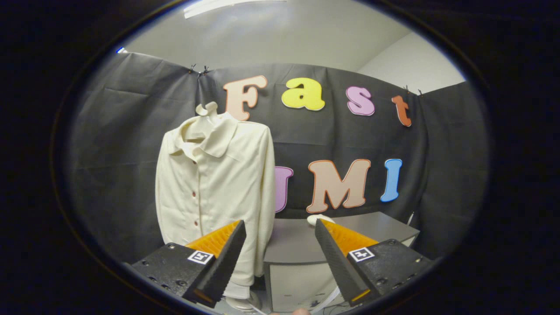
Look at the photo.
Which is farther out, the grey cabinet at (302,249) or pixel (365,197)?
Checking the grey cabinet at (302,249) against pixel (365,197), the farther from the camera turns out to be pixel (365,197).
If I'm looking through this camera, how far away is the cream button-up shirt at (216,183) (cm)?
The depth of the cream button-up shirt at (216,183) is 33.6 cm.
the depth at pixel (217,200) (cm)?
From where the picture was taken, pixel (217,200) is about 33.1 cm away.
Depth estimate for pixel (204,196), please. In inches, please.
The z-distance from the camera to pixel (204,196) is 13.1 in.
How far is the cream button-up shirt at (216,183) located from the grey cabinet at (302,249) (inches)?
The direct distance between the cream button-up shirt at (216,183) and the grey cabinet at (302,249) works out to 12.5 in.
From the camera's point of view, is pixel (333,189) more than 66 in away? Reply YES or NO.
NO
